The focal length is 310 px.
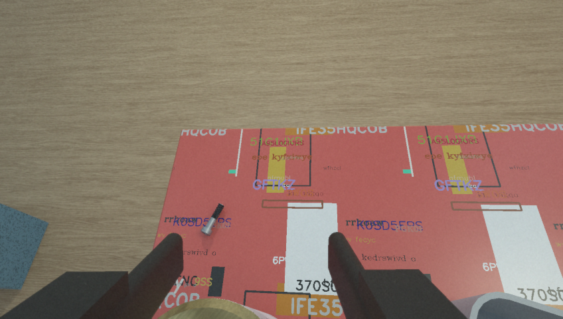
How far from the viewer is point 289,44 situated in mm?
1339

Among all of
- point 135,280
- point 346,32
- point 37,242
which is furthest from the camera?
point 346,32

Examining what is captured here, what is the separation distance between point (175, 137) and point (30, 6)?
1.320 meters

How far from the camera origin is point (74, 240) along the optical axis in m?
1.005

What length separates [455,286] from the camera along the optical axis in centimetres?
22.7

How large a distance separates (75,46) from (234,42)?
2.554 feet

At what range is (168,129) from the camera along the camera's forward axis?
1184mm

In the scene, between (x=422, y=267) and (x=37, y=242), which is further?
(x=37, y=242)

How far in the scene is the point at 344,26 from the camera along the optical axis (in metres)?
1.360

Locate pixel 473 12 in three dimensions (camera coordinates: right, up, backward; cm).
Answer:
(81.7, 62.2, -132.0)

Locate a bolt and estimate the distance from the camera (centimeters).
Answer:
[212, 220], 26.3 centimeters

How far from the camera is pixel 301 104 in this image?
1179mm

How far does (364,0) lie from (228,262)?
1491mm

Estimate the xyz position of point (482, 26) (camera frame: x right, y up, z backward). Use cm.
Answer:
(82.5, 54.4, -127.7)

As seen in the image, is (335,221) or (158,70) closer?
(335,221)

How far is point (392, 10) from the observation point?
54.29 inches

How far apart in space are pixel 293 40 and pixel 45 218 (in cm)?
114.9

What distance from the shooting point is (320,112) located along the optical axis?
1151 mm
